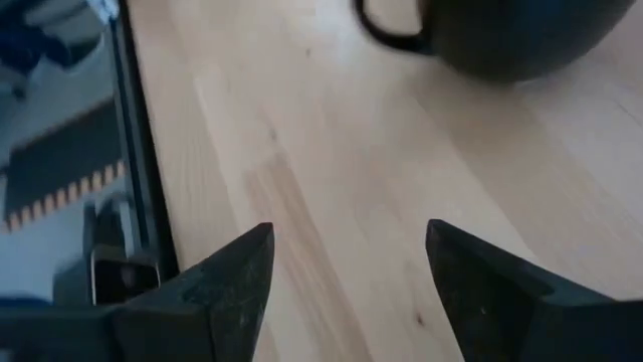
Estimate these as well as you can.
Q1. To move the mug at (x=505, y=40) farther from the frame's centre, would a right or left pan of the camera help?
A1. left

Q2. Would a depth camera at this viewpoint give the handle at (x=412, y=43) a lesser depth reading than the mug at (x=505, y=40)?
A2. no

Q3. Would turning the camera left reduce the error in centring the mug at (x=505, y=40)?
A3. no

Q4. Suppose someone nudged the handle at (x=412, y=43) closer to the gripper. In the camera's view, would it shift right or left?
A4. left

